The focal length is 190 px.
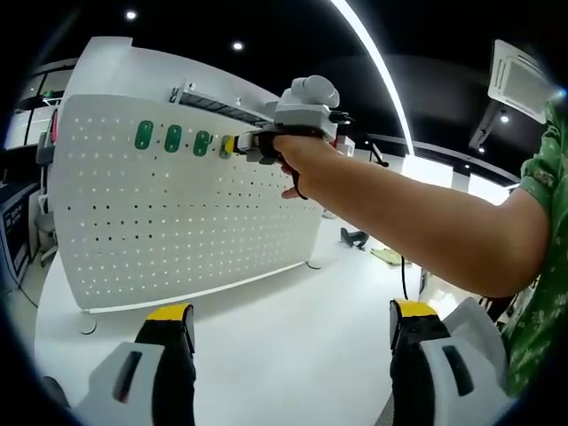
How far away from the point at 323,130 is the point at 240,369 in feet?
1.242

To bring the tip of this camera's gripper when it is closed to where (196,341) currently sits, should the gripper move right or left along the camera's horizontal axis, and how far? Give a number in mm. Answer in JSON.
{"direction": "left", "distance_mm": 156}

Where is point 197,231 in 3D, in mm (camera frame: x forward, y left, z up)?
(324, 172, -26)

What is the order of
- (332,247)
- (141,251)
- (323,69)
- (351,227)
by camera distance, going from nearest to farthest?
(141,251), (332,247), (351,227), (323,69)

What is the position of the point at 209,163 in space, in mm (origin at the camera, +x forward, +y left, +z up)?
(302, 140, 95)

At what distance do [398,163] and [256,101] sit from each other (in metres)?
4.538

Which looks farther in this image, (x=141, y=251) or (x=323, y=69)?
(x=323, y=69)

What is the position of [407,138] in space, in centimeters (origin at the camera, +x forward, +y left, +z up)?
(343.1, -275.0, 181.8)

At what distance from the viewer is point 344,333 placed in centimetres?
34.0

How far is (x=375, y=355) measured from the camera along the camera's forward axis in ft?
0.901

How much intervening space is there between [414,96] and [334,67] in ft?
4.856

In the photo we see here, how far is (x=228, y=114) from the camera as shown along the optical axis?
7.886 ft

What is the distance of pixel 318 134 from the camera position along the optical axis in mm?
241

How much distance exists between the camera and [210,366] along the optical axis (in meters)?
0.201

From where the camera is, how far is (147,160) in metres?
0.216

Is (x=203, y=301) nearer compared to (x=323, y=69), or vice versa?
(x=203, y=301)

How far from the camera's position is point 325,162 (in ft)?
0.669

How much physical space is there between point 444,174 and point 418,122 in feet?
6.885

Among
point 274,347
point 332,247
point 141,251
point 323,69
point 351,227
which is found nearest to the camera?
point 141,251

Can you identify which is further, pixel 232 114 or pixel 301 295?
pixel 232 114

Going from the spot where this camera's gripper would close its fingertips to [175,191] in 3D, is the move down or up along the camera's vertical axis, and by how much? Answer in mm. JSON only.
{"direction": "up", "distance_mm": 94}

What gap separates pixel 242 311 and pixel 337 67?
328.4 centimetres

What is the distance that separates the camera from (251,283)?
46.7 cm

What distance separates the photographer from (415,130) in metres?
3.409

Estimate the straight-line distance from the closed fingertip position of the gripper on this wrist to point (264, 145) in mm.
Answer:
205

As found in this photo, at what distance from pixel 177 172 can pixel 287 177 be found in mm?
271

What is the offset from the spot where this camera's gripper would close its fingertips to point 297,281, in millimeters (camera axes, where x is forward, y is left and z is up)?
(405, -29, -138)
